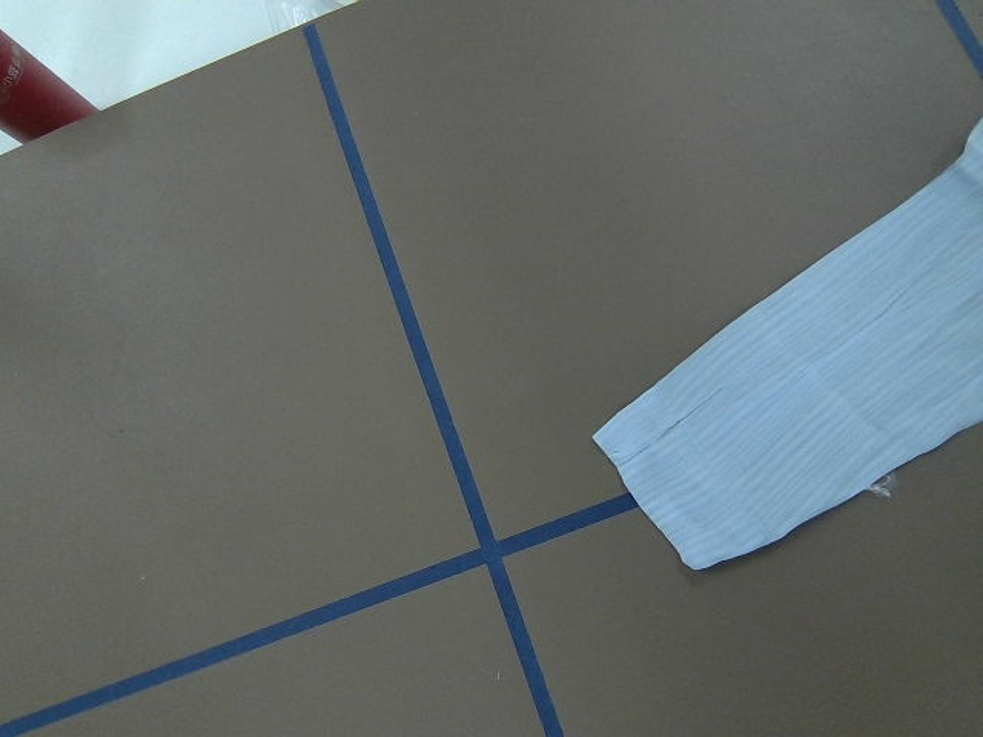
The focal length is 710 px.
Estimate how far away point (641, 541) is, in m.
0.428
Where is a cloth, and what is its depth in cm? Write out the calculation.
Position in the image: (848, 375)
Edges: (787, 285), (922, 452)
Apparent size = √((922 − 787)² + (452 − 285)²) = 215 px
Actual size ≈ 12.5 cm
Distance = focal length × actual size / apparent size = 710 × 12.5 / 215 = 41.3 cm
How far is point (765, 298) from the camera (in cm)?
44.4
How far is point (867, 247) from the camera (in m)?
0.441
